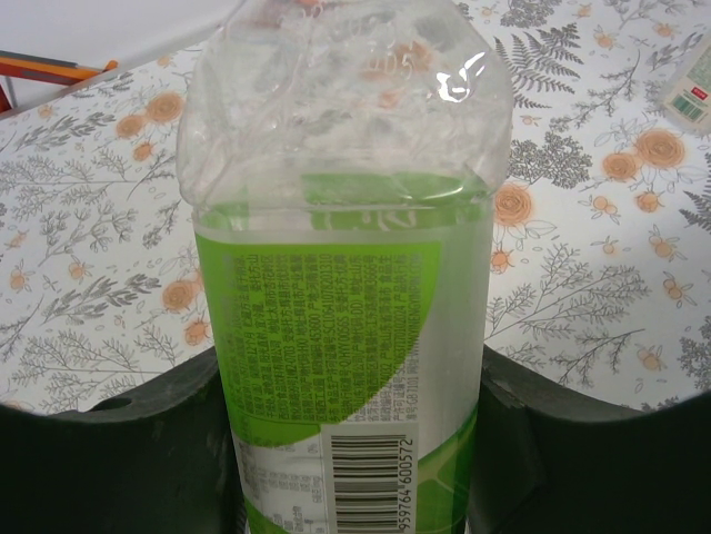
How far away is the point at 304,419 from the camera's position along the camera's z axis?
7.4 centimetres

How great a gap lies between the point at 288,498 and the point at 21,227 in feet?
1.555

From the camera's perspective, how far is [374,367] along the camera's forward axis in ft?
0.227

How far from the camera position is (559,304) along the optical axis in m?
0.347

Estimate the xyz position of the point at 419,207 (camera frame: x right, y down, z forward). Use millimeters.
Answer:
(10, -8, 61)

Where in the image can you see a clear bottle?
(346, 279)

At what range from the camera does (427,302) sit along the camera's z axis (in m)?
0.066

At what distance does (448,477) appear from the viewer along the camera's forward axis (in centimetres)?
7.9

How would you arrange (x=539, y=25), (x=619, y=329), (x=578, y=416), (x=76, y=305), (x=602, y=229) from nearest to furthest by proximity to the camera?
(x=578, y=416) < (x=619, y=329) < (x=602, y=229) < (x=76, y=305) < (x=539, y=25)

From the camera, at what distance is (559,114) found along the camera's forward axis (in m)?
0.408

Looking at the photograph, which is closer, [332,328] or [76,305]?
[332,328]

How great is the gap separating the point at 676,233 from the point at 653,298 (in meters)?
0.063

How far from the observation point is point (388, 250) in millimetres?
63

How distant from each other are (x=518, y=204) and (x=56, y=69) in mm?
524

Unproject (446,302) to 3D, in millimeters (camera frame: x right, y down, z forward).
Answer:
(15, 5, 67)

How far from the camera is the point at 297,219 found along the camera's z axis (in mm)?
63

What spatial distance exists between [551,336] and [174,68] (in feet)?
1.529
